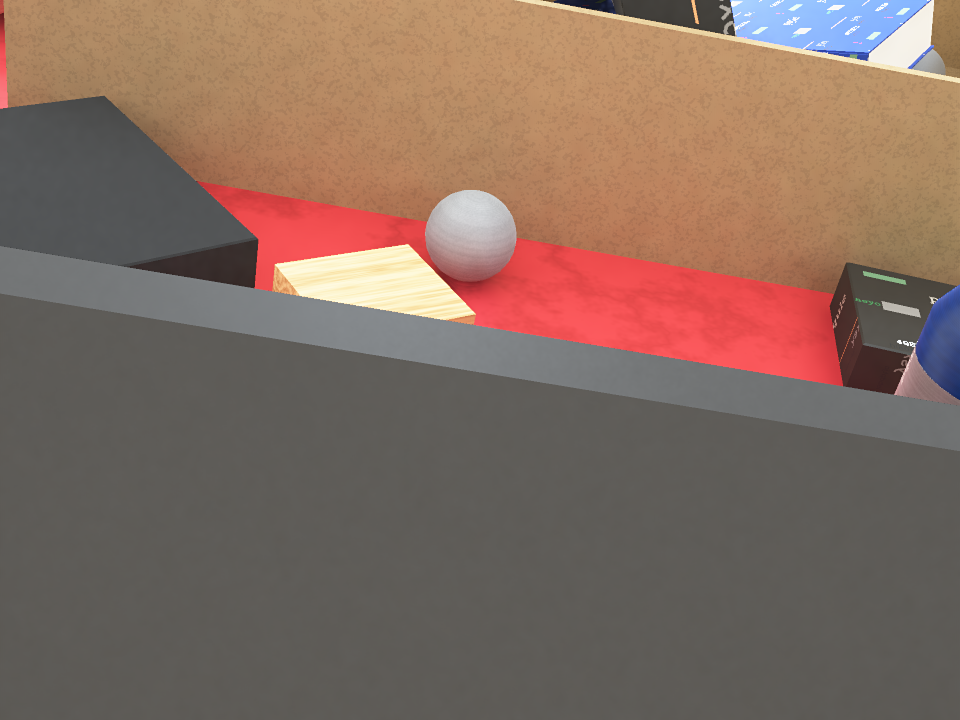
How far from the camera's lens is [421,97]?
614 mm

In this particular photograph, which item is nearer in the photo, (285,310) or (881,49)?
(285,310)

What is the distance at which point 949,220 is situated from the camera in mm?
634

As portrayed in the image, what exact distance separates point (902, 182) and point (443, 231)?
8.95 inches

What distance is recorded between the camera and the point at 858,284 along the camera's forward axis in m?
0.614

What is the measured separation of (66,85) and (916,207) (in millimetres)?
419

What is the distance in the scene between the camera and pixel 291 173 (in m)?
0.641

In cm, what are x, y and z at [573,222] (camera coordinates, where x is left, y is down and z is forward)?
(-4.7, -6.9, 64.7)

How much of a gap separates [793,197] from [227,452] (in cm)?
39.7

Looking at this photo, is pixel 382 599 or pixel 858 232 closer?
pixel 382 599

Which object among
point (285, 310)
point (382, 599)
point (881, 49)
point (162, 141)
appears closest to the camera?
point (285, 310)

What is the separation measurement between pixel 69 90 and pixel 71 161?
81 mm

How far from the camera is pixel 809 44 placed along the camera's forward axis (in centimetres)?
70.2

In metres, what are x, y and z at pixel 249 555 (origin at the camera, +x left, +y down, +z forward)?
(0.060, 0.051, 0.334)

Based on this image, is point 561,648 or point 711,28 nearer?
point 561,648

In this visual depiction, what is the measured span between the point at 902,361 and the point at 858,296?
4.6cm

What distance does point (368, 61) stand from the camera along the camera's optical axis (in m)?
0.606

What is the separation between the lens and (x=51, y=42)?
2.001ft

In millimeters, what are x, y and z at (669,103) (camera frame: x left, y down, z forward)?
(-90, -122, 609)

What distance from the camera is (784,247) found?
0.647m

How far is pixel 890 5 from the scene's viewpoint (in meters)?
0.776

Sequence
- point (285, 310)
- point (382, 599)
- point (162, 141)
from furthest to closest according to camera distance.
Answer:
1. point (162, 141)
2. point (382, 599)
3. point (285, 310)

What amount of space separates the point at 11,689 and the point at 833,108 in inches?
17.27
